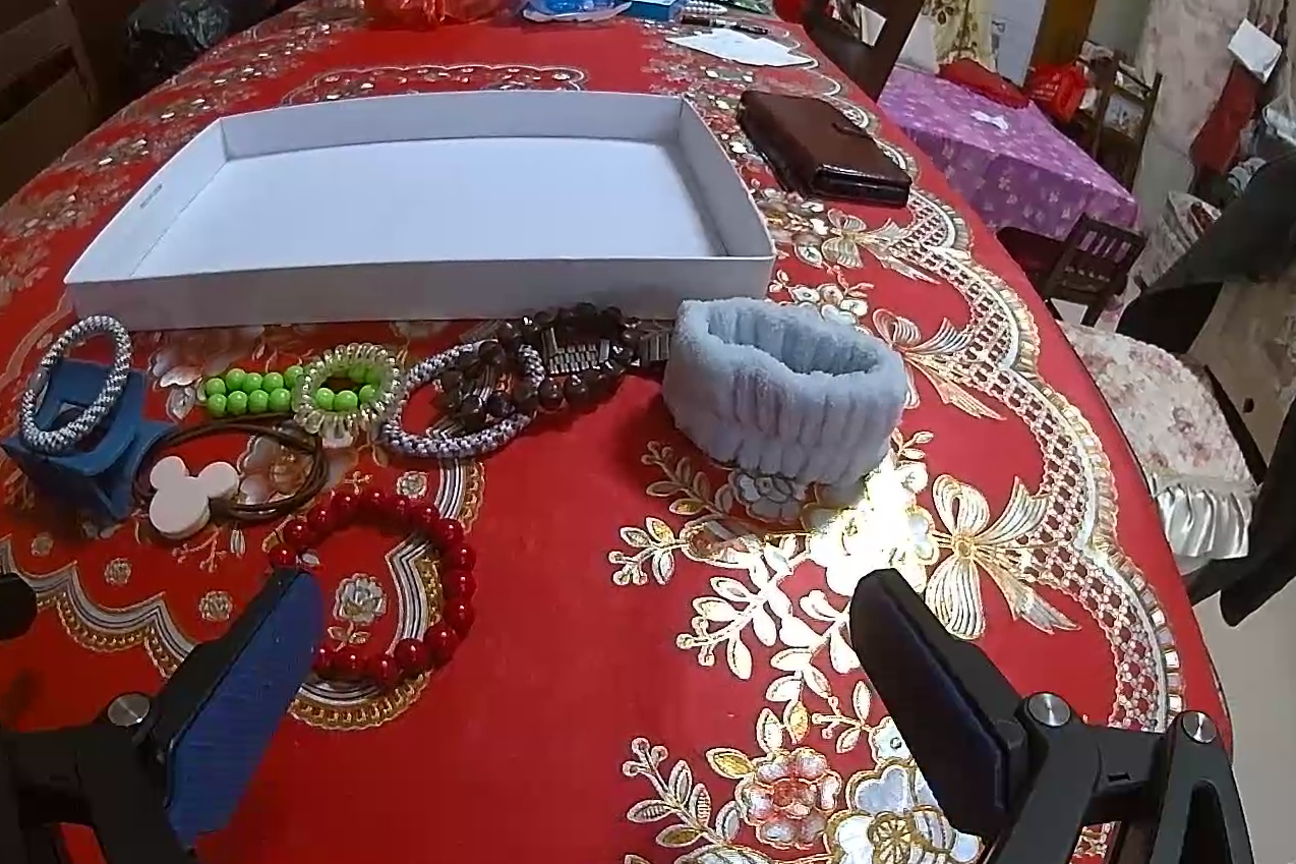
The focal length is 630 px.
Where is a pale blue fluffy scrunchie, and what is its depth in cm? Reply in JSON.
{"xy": [783, 392], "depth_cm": 17.9}
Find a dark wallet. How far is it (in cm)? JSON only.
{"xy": [812, 144], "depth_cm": 38.5}
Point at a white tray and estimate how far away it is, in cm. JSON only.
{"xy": [438, 204], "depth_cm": 33.2}
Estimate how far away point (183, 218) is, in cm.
33.0
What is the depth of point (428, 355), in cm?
24.7
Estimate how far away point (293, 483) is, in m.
0.200
